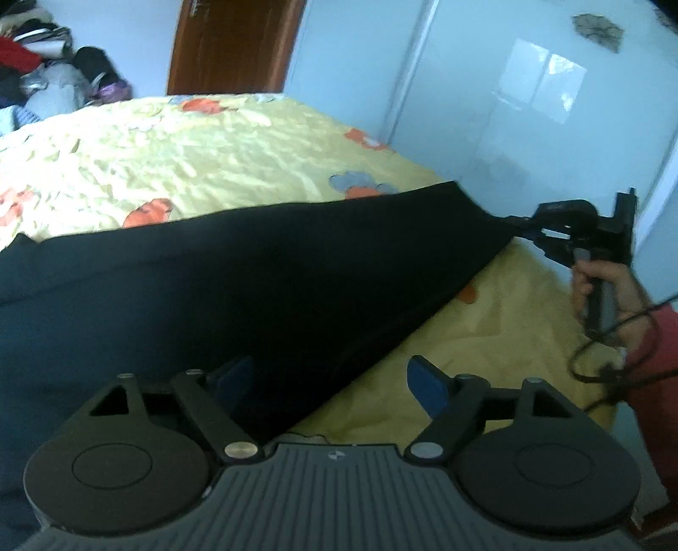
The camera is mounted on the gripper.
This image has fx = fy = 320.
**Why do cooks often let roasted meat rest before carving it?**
Resting lets the juices settle, so less runs out when the meat is cut.

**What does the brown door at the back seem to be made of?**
Wood, by the look of it.

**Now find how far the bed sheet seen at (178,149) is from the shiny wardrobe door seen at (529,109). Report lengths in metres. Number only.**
0.731

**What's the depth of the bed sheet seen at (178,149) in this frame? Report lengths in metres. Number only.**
0.344

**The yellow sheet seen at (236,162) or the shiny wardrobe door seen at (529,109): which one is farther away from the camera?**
shiny wardrobe door

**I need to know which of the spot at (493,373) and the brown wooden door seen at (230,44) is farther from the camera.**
brown wooden door seen at (230,44)

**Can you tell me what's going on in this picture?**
A dark piece of cloth is spread over a bed with a floral sheet, and a hand on the right holds a gripper that is pulling at one corner of the cloth.

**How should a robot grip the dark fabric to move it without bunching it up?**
Pinch it by a corner or edge and pull gently so it stays flat.

